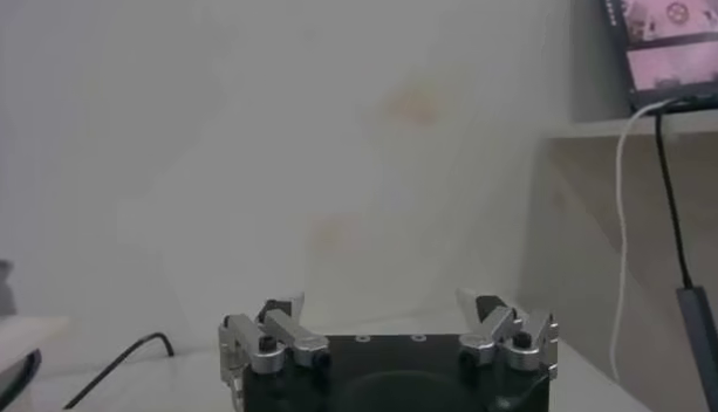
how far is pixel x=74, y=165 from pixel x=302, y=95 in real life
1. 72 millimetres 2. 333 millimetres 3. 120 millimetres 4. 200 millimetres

2

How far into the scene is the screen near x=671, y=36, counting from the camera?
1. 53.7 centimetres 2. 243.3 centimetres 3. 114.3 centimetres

1

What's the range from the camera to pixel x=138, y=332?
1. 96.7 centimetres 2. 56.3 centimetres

2

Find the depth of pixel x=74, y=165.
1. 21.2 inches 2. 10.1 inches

1

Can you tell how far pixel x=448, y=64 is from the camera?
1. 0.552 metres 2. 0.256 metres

1

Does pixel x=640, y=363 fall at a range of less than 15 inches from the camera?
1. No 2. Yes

1

